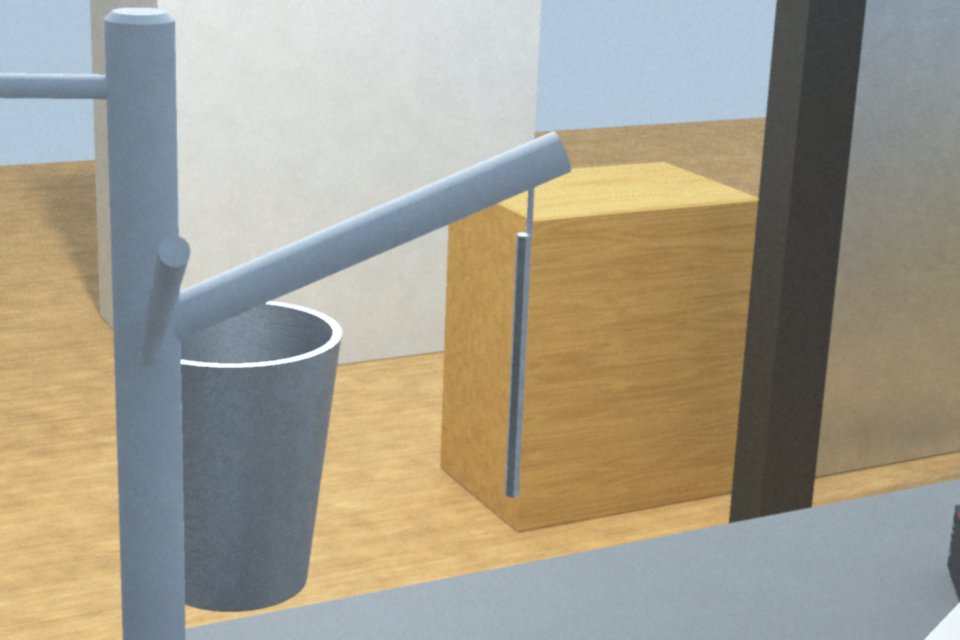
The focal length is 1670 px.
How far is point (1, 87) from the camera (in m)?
0.408
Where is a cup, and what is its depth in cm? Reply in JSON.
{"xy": [254, 453], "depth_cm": 56.6}
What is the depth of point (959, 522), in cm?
72.2
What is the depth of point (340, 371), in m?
3.317
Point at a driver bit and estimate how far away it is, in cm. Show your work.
Position in the image: (517, 363)
Opposite edges: (511, 497), (524, 233)
Size in the image = √((524 − 511)² + (497 − 233)²) = 264 px
Real size ≈ 7.7 cm
Distance from the camera = focal length × real size ÷ size in the image = 1670 × 7.7 ÷ 264 = 48.7 cm
